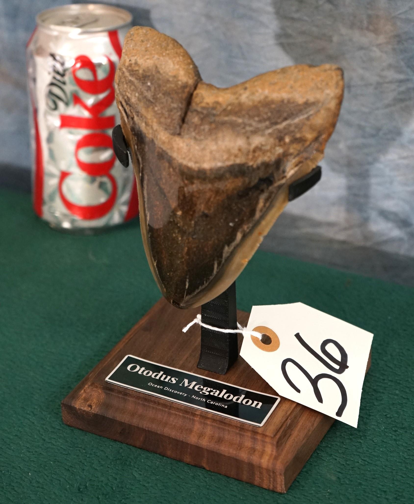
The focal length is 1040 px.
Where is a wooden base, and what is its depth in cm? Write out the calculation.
Position in the image: (192, 424)
Edges: (93, 370), (309, 454)
Apparent size = √((309 − 93)² + (454 − 370)²) = 232 px
True size ≈ 10.3 cm
Distance = focal length × true size ÷ apparent size = 1040 × 10.3 ÷ 232 = 46.2 cm
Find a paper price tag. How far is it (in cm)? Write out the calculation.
Position in the image: (309, 357)
Edges: (250, 316), (360, 392)
Apparent size = √((360 − 250)² + (392 − 316)²) = 134 px
True size ≈ 6.1 cm
Distance = focal length × true size ÷ apparent size = 1040 × 6.1 ÷ 134 = 47.3 cm
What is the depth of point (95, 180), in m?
0.62
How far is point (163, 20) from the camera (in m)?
0.61
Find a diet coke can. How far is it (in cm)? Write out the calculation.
Position in the image: (77, 118)
Edges: (73, 5), (83, 231)
Apparent size = √((83 − 73)² + (231 − 5)²) = 226 px
True size ≈ 13.1 cm
Distance = focal length × true size ÷ apparent size = 1040 × 13.1 ÷ 226 = 60.3 cm
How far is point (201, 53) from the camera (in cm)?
60.4
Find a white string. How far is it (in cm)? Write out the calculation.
Position in the image: (222, 330)
Edges: (188, 323), (261, 334)
Apparent size = √((261 − 188)² + (334 − 323)²) = 74 px
True size ≈ 3.4 cm
Distance = focal length × true size ÷ apparent size = 1040 × 3.4 ÷ 74 = 47.8 cm
